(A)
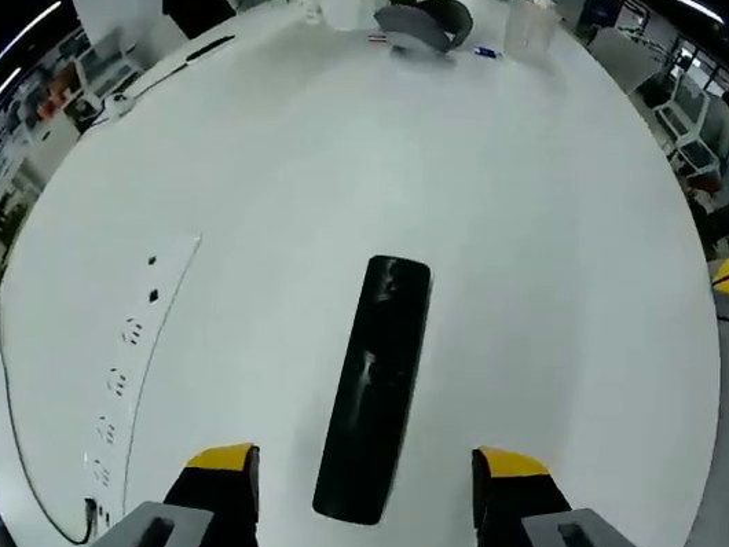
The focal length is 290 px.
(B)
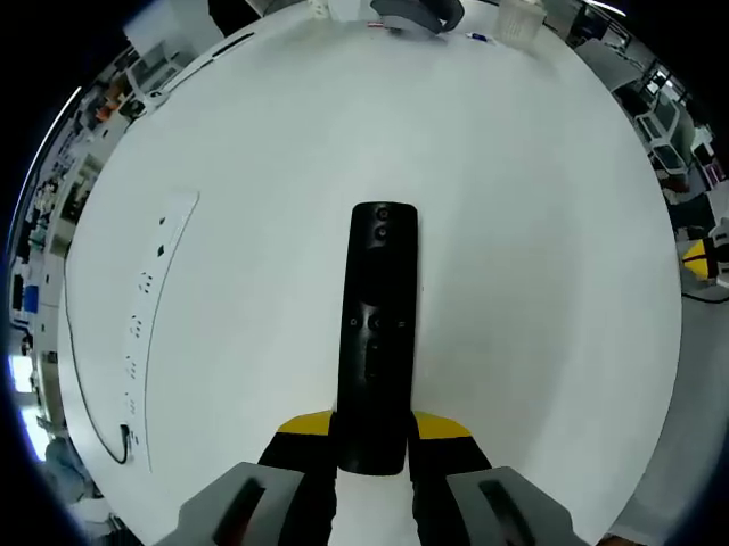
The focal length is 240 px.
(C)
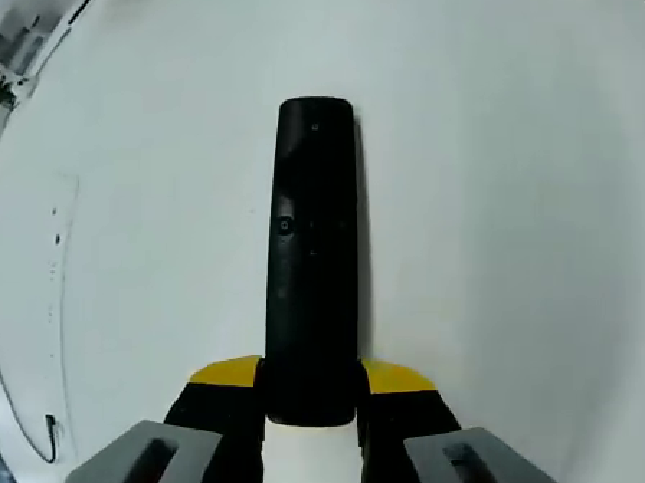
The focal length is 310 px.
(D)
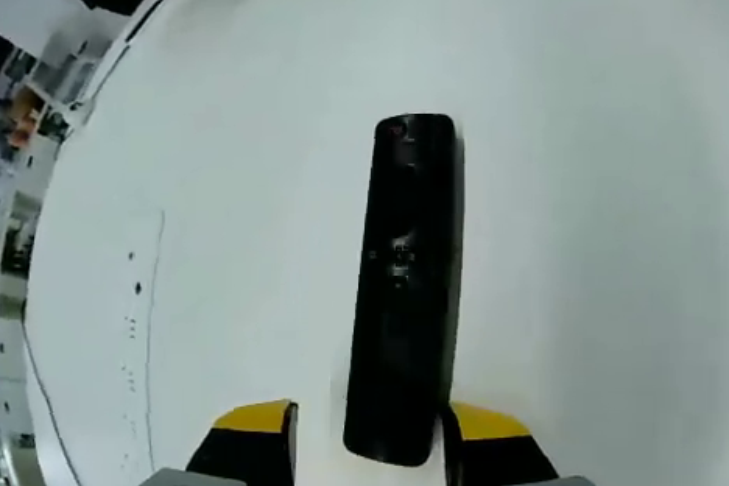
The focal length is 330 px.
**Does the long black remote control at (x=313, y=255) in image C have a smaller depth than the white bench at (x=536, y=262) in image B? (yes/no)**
yes

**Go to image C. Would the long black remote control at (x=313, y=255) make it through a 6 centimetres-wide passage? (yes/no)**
yes

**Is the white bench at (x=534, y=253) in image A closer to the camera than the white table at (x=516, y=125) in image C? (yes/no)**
no

